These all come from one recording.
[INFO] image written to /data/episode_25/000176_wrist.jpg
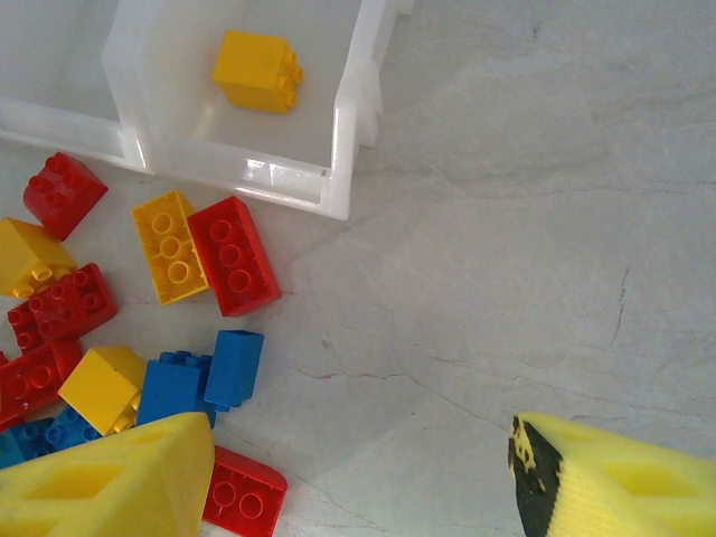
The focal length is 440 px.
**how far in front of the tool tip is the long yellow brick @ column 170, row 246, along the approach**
17.3 cm.

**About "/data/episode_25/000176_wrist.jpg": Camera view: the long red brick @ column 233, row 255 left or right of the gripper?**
Left.

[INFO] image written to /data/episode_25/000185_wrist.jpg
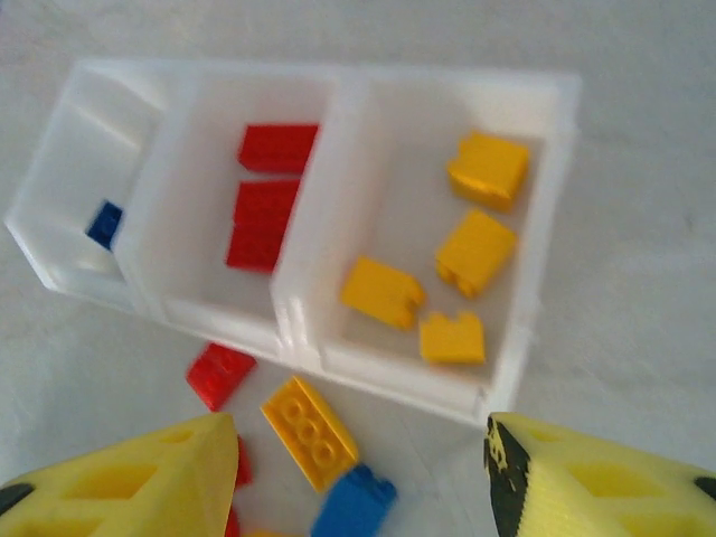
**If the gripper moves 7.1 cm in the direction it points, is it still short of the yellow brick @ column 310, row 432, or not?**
Yes.

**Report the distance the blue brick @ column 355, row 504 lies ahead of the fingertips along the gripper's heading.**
9.1 cm.

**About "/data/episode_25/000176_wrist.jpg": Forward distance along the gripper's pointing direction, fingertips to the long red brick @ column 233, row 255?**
16.4 cm.

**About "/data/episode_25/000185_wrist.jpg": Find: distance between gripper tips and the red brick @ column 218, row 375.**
22.9 cm.

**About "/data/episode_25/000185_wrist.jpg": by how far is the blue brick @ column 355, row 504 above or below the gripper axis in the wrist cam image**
15.0 cm down.

